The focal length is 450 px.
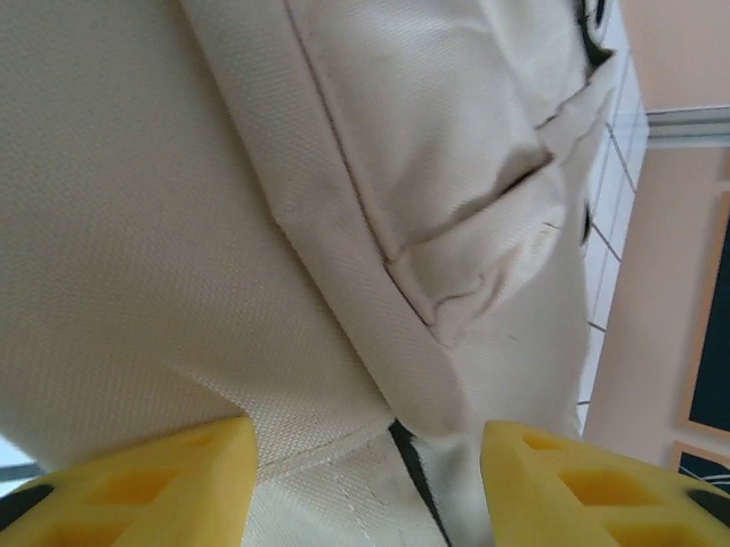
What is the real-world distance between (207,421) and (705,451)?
2.324ft

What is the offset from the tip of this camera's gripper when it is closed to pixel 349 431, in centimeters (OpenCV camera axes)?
(-0.4, 0.2, 1.0)

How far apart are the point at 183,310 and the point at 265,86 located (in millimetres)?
45

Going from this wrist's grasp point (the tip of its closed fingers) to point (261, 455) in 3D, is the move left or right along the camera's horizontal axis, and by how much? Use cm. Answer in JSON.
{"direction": "left", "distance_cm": 2.2}

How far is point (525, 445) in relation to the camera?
78 mm

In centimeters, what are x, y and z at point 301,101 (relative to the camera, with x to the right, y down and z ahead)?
(-1.2, -3.4, 8.7)

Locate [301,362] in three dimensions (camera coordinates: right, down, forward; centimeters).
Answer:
(-1.3, 1.9, 9.9)

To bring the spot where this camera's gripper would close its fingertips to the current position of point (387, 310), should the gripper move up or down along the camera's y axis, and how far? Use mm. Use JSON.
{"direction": "up", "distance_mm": 26}

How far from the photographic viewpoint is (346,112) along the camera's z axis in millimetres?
99

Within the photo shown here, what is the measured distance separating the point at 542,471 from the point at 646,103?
0.725 meters

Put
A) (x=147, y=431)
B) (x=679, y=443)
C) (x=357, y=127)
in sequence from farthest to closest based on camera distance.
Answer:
(x=679, y=443) → (x=357, y=127) → (x=147, y=431)

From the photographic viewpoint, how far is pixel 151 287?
81 millimetres

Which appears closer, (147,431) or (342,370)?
(147,431)

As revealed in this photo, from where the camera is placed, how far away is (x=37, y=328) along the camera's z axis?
0.236ft

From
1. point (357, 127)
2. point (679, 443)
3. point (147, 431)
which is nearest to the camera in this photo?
point (147, 431)

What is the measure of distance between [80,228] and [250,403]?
0.045 m

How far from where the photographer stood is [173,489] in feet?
0.214

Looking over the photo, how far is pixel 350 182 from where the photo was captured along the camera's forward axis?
100 millimetres

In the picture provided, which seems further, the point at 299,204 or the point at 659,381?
the point at 659,381

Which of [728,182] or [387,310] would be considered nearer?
[387,310]

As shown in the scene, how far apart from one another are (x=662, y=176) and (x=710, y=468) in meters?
0.406

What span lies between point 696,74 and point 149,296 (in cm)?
70.2

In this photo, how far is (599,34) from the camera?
0.395m

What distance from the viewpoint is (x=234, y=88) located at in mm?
83

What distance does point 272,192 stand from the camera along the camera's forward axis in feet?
0.301

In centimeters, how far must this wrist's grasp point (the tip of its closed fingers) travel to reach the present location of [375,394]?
1.8

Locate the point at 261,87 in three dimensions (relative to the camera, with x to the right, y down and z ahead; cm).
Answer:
(-1.9, -3.5, 8.4)
